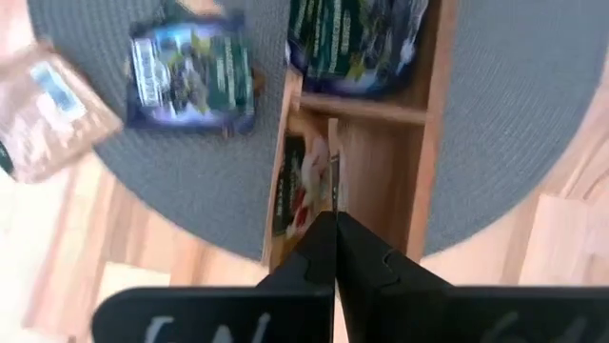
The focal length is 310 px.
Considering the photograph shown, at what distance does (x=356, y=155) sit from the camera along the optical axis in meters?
0.190

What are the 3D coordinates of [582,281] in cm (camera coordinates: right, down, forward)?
(19.3, 7.5, 21.4)

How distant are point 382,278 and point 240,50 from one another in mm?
155

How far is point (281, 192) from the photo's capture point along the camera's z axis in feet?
0.431

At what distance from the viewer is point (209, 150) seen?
191mm

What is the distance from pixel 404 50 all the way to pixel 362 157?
6.6cm

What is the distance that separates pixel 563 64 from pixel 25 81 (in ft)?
1.114

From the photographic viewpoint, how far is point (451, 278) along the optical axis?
0.207 meters

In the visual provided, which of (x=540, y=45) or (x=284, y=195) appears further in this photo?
(x=540, y=45)

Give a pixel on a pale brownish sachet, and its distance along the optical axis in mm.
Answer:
(54, 95), 176 mm

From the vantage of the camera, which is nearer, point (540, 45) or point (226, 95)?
point (226, 95)

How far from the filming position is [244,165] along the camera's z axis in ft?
0.633

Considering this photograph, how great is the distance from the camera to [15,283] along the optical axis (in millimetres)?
188

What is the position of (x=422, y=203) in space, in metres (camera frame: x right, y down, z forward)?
(0.057, 0.014, 0.152)

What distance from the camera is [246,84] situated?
179 millimetres

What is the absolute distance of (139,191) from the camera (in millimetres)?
189

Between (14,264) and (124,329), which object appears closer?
(124,329)

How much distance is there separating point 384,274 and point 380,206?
0.434 ft
